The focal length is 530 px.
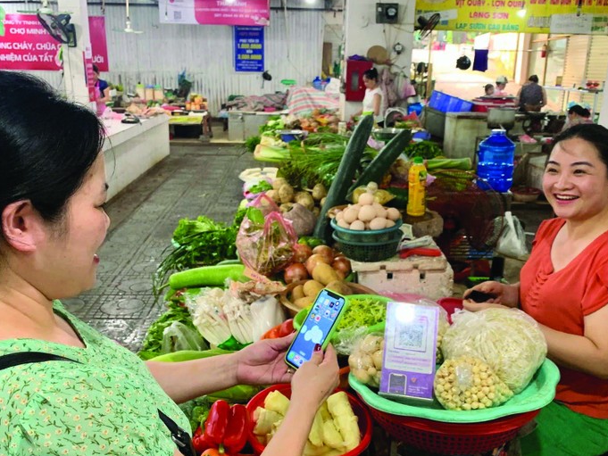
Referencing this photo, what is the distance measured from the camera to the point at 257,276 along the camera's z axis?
2829 millimetres

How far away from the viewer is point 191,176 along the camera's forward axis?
33.4 feet

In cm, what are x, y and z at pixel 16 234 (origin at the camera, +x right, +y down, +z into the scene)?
(-50, 1, 94)

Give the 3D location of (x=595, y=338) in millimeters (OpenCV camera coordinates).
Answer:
(974, 370, 1765)

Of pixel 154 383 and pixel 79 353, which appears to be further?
pixel 154 383

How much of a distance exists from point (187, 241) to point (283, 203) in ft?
2.79

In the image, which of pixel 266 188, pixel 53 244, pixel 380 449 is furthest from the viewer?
pixel 266 188

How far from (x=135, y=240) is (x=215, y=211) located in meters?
1.53

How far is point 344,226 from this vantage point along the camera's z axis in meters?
2.89

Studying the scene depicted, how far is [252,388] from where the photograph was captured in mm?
2173

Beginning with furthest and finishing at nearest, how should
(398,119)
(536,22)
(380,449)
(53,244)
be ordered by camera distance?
(536,22) > (398,119) > (380,449) > (53,244)

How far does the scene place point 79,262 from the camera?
1036 millimetres

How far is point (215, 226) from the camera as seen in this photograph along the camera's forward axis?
422cm

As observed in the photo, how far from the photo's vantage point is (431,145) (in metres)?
5.84

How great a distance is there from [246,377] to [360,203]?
149cm

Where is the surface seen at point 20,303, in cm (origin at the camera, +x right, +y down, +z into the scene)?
(-54, 14, 101)

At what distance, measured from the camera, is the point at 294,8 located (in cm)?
1709

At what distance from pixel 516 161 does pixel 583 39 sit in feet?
32.7

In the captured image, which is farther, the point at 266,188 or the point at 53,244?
the point at 266,188

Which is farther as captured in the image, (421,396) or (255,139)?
(255,139)

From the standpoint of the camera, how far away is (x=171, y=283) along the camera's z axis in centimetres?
338

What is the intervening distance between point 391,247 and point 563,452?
1269 millimetres

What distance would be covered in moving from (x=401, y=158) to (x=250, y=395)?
2546 mm
